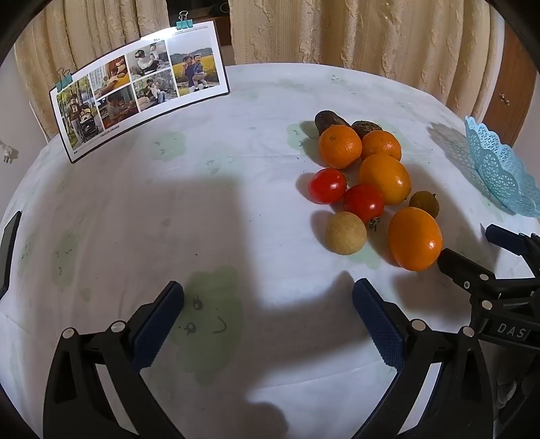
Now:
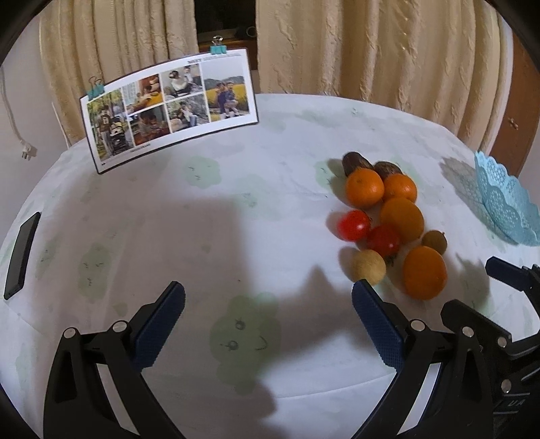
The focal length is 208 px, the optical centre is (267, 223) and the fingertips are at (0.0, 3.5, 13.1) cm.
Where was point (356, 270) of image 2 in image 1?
[330, 235]
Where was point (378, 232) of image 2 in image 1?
[356, 192]
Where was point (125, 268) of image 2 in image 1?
[90, 251]
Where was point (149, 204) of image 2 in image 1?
[116, 185]
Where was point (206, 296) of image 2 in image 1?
[164, 274]
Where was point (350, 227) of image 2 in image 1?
[323, 188]
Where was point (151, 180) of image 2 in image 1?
[119, 161]
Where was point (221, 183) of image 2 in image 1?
[186, 154]
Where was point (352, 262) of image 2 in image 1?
[326, 227]
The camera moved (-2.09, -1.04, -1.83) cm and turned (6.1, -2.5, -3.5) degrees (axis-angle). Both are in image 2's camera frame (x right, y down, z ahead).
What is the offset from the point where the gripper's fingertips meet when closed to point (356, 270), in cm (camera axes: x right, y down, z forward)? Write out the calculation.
Same point in image 1: (330, 235)
Lens distortion: too large to triangulate
Depth by eye ≈ 13.4 cm
Right of the camera ≈ 6.2 cm
Down from the camera ≈ 3.3 cm
From the fingertips = (right, down, depth) − fingertips = (6.2, 3.3, 13.4) − (0.0, 3.5, 13.1) = (6.2, -0.2, 0.3) cm
Is that point where the fingertips would close? no
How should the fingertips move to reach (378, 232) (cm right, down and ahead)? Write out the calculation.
Same point in image 1: (356, 192)
Lens distortion: too large to triangulate
Depth by eye ≈ 14.7 cm
Right of the camera ≈ 8.7 cm
Down from the camera ≈ 0.8 cm
From the fingertips = (right, down, depth) − fingertips = (8.7, 0.8, 14.7) − (0.0, 3.5, 13.1) = (8.7, -2.7, 1.6) cm
Is that point where the fingertips would close? no
